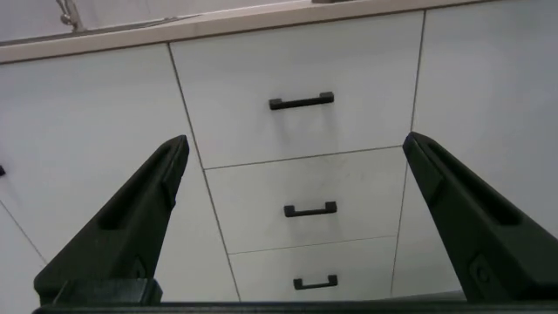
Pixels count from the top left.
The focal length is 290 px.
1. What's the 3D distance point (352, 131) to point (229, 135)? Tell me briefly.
The distance from point (352, 131) to point (229, 135) is 205 mm.
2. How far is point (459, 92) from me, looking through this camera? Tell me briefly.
Looking through the camera, point (459, 92) is about 451 mm away.
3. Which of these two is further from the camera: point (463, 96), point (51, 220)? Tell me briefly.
In this photo, of point (463, 96) and point (51, 220), the more distant one is point (51, 220).
